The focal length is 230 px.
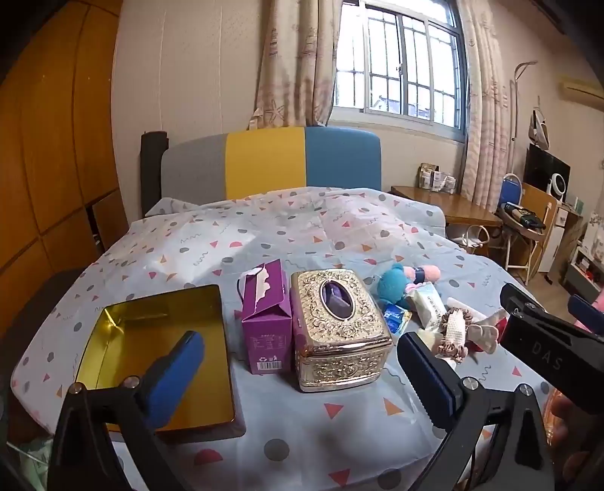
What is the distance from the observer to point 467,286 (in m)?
0.50

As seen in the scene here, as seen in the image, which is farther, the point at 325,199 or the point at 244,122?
the point at 244,122

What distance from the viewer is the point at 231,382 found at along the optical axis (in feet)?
0.82

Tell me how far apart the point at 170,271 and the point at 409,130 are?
1518mm

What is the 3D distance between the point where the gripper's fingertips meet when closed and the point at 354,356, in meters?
0.16

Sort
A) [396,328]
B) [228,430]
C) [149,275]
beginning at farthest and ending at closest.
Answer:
[149,275], [396,328], [228,430]

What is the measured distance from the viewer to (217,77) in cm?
94.9

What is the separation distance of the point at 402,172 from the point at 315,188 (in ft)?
2.37

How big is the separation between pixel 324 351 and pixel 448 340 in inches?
8.64

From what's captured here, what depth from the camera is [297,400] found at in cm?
28.3

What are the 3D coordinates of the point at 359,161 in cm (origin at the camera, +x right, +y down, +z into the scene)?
(28.7, -50.0, 102.3)

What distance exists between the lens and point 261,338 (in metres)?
0.28

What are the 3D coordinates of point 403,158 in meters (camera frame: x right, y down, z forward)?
(0.667, -0.680, 1.277)

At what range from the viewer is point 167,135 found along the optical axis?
3.559 feet

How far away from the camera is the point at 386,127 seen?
1188mm

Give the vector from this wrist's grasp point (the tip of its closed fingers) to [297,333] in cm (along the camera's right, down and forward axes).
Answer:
(-0.3, 5.1, 15.0)

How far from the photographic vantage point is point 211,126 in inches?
43.47

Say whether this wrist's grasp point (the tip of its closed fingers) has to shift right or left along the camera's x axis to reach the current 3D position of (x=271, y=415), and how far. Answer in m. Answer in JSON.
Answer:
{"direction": "left", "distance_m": 0.037}

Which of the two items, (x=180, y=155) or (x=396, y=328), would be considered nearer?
(x=396, y=328)

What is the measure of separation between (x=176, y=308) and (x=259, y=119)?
1.11 metres

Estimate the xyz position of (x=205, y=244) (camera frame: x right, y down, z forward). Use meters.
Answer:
(-0.278, -0.058, 0.645)

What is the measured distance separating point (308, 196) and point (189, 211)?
1.721ft

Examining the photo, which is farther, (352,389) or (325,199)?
(325,199)

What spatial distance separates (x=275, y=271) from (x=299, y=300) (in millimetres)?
53

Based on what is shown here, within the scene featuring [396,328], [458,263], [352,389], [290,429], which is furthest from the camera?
[458,263]

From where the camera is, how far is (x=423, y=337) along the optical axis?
1.089ft

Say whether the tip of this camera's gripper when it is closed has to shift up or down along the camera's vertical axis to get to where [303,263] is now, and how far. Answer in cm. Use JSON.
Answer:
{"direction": "up", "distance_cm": 3.6}
